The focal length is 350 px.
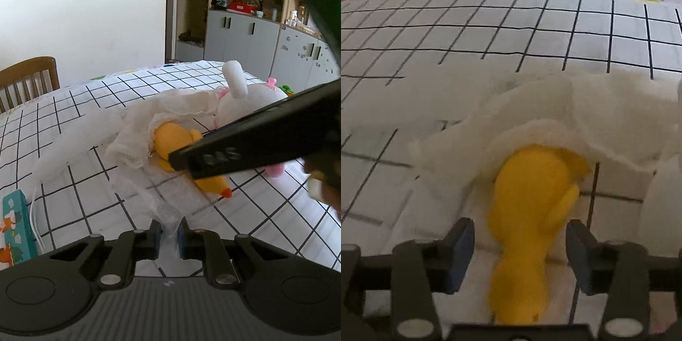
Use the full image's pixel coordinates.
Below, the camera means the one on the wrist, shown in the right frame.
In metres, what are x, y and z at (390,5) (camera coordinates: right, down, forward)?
(-0.163, -0.216, 0.412)

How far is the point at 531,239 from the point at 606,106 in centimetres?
8.8

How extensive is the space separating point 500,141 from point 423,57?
0.171 m

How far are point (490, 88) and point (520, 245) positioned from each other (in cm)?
11.1

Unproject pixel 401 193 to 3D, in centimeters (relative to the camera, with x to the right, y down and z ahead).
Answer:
(-7.0, 1.6, 21.9)

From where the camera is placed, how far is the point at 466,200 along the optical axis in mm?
210

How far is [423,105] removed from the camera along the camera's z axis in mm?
234

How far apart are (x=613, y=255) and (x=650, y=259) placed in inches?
0.42

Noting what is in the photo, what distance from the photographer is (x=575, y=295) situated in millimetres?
166

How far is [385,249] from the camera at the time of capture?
19.3 centimetres

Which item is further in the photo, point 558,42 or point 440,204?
point 558,42

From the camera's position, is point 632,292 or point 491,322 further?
point 491,322

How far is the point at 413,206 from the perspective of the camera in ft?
0.694

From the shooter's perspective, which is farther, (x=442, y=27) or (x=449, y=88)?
(x=442, y=27)

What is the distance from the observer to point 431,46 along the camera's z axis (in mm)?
328

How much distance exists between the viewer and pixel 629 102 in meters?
0.191

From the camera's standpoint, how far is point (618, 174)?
20.8 cm
